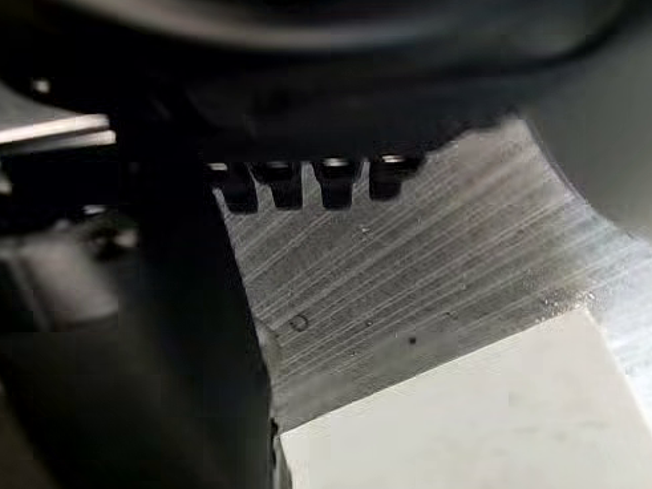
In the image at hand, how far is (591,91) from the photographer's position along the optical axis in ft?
0.18

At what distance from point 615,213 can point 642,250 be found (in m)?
0.67

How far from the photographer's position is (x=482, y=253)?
0.68 meters

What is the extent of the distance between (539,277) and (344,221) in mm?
353

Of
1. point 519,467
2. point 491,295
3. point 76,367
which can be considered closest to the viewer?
point 76,367

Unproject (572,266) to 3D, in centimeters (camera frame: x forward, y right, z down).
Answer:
(63.8, 40.0, 3.6)

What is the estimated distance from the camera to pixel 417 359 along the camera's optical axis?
0.81 m

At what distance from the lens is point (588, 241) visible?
2.024 feet

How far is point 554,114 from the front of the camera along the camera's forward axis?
0.06 metres

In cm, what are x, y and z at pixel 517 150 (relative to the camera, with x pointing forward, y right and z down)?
(61.0, 28.9, -14.1)

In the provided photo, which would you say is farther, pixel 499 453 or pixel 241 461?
pixel 499 453

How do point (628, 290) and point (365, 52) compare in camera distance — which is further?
point (628, 290)

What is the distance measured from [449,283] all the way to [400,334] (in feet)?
0.51

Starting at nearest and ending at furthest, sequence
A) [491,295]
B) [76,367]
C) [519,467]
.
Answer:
1. [76,367]
2. [519,467]
3. [491,295]

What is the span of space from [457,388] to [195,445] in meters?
0.71

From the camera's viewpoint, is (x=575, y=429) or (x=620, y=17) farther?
(x=575, y=429)

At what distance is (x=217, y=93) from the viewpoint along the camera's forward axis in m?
0.05

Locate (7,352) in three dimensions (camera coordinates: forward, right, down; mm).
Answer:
(38, -30, 10)

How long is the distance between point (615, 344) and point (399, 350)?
37.9cm

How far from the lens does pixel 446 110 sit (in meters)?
0.05

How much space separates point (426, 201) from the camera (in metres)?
0.69

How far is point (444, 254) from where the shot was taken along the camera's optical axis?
0.71m
